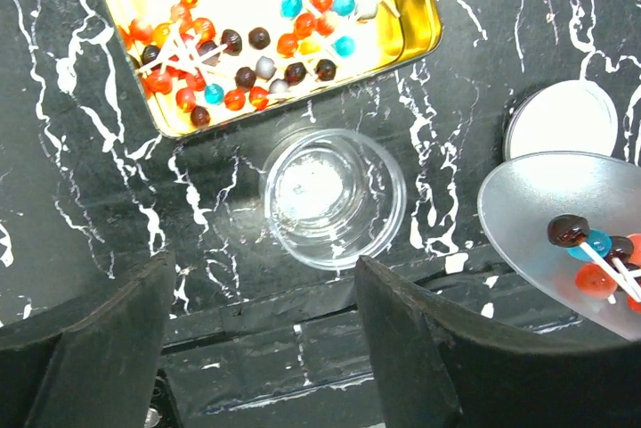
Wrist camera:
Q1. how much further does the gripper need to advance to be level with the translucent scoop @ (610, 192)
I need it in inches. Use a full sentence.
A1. Measured along the approach axis, the fingertips are short of the translucent scoop @ (610, 192) by 0.9 inches.

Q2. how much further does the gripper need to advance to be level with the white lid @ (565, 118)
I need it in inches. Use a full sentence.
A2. Measured along the approach axis, the fingertips are short of the white lid @ (565, 118) by 6.2 inches.

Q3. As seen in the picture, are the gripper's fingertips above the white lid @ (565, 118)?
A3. No.

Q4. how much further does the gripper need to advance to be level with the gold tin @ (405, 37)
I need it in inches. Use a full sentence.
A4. Measured along the approach axis, the fingertips are short of the gold tin @ (405, 37) by 6.8 inches.

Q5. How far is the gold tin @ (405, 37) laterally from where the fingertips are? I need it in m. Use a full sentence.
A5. The side-to-side move that centers the gripper on the gold tin @ (405, 37) is 0.093 metres to the right.

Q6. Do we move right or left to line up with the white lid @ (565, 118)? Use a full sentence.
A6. The lateral correction needed for the white lid @ (565, 118) is to the right.

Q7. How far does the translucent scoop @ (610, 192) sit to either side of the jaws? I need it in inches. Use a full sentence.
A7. The lateral move that lines the hand up with the translucent scoop @ (610, 192) is 5.5 inches to the right.

